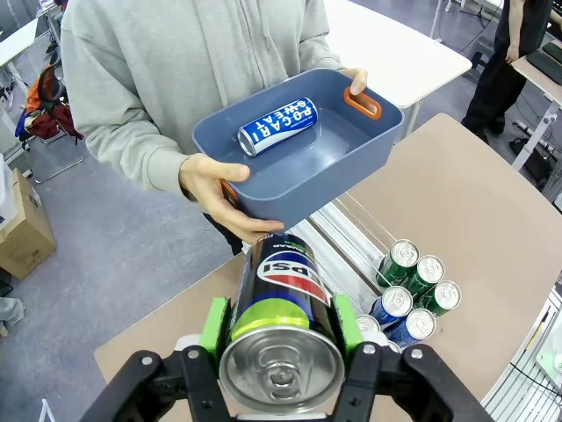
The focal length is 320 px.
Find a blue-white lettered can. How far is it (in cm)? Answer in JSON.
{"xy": [276, 127], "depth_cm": 49.3}
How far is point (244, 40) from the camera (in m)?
0.483
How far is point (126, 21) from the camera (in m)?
0.366
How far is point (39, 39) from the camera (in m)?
3.641
